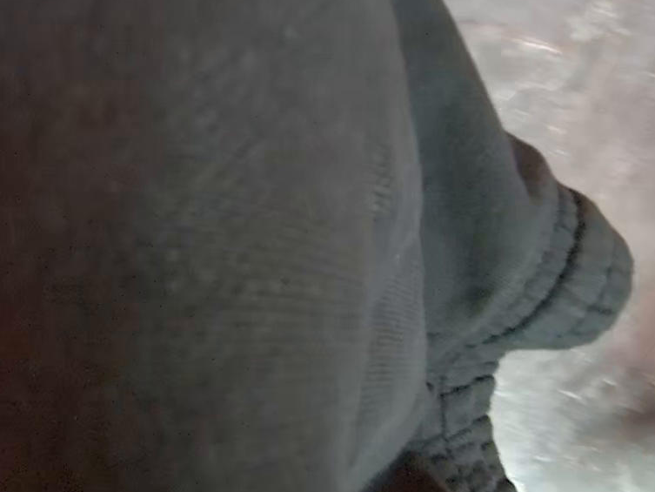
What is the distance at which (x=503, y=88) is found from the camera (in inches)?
10.82

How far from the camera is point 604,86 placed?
29.9 centimetres

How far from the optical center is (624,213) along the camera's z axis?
0.309m

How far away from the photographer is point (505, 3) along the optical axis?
0.894 feet

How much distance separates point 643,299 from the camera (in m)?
0.319
